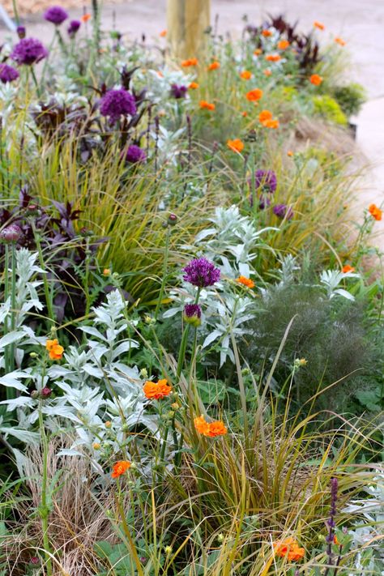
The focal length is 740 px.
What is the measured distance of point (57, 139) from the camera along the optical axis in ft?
11.9

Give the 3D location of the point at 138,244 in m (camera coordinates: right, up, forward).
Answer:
(-0.21, 0.18, 2.96)

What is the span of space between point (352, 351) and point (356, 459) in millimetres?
369

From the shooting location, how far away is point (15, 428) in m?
2.33

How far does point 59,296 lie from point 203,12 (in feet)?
14.1

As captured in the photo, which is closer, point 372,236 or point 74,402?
point 74,402

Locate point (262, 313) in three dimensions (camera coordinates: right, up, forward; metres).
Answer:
(0.26, -0.09, 2.74)

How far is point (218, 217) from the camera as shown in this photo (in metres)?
3.08

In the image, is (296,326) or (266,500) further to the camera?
(296,326)

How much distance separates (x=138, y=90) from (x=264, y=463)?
10.8 ft

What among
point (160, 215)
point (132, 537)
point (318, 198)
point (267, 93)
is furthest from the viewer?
point (267, 93)

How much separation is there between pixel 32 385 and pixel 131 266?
71 centimetres

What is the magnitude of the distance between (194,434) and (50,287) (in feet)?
3.09

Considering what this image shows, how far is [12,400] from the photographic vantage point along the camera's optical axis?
7.51 feet

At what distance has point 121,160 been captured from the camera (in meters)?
3.59

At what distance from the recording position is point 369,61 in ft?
29.2

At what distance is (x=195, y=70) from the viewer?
19.2 feet

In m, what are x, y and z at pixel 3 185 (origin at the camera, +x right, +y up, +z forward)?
(-0.83, 0.45, 3.28)

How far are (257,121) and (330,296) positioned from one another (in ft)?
7.07

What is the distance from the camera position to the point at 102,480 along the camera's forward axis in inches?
90.5

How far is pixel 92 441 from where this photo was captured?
2.23m

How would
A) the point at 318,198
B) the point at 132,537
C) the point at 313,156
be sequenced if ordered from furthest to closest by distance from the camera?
the point at 313,156 > the point at 318,198 > the point at 132,537
